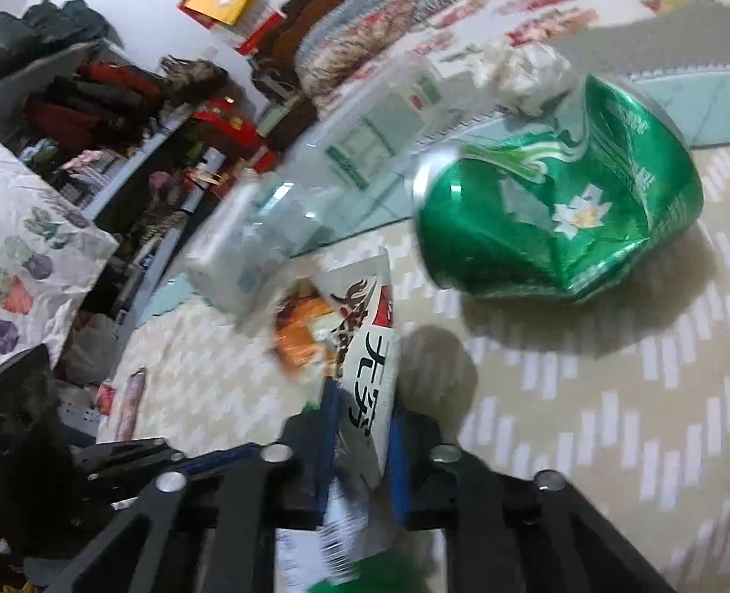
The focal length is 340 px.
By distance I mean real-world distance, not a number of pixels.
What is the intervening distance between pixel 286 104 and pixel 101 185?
1087mm

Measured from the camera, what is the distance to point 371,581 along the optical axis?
87 mm

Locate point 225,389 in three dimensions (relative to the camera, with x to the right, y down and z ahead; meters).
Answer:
(-0.099, 0.066, 0.223)

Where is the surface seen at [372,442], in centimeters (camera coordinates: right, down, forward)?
(0.2, 4.5, 10.0)

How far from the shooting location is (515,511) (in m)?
0.06

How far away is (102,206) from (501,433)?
4.802 ft

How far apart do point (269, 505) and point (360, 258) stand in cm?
15.8

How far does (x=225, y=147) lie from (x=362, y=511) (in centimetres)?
206.5

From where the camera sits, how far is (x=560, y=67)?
0.15 meters

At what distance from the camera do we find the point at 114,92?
44.56 inches

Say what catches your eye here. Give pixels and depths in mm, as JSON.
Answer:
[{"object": "white snack bag", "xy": [360, 358], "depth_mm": 116}]

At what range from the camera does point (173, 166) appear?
5.128 ft

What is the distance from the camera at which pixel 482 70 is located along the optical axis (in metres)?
0.17

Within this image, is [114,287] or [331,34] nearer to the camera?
[114,287]

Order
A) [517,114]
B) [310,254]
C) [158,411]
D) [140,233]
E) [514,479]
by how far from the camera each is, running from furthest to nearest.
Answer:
[140,233]
[158,411]
[310,254]
[517,114]
[514,479]

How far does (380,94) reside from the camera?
0.692 ft

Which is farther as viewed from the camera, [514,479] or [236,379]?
[236,379]

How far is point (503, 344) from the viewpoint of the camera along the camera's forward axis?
115mm
